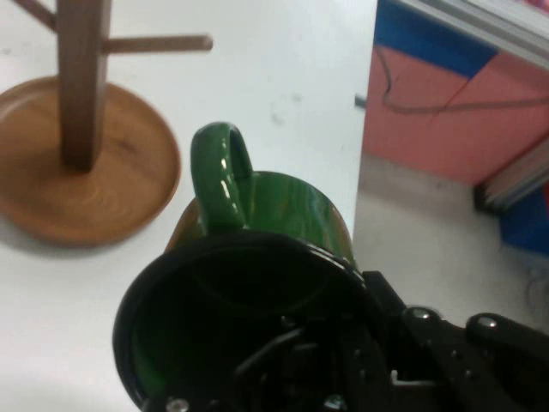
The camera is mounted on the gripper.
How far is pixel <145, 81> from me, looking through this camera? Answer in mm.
463 mm
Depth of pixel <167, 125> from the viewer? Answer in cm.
43.0 cm
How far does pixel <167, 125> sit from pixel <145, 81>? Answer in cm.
6.0 cm
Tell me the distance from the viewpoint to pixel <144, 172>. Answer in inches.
16.1 in
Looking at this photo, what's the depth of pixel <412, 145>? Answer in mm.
1233 mm
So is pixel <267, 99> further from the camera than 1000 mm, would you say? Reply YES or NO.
NO
